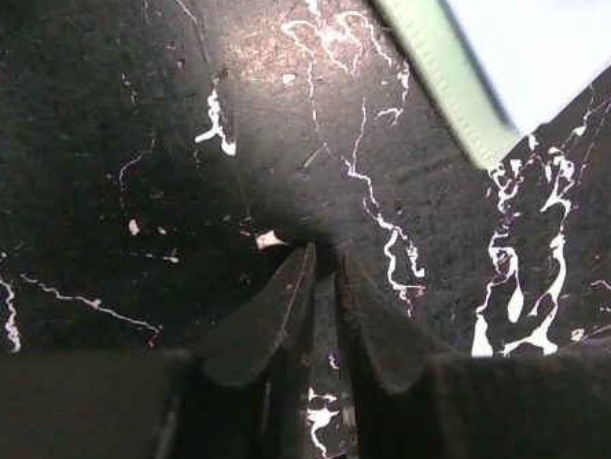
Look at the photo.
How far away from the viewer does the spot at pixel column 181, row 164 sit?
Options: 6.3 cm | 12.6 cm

12.6 cm

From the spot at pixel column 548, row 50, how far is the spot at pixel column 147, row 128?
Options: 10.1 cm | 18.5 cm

10.1 cm

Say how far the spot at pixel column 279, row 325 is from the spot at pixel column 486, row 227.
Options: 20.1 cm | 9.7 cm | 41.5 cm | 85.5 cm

9.7 cm

